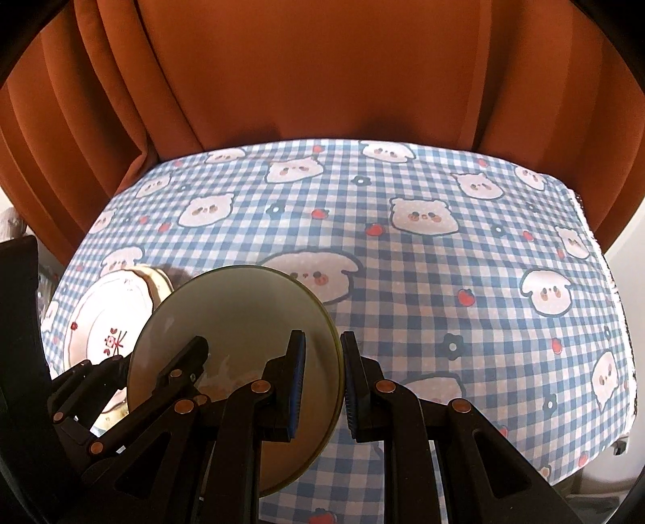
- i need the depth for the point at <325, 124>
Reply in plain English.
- The point at <325, 124> is at a depth of 42.5 cm.
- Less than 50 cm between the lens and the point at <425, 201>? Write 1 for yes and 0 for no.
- 1
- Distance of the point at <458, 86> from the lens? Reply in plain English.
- The distance between the lens and the point at <458, 86> is 28.8 cm.
